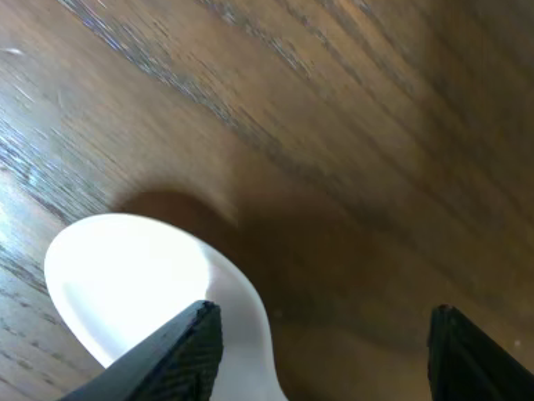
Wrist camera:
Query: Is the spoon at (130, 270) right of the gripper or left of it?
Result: left
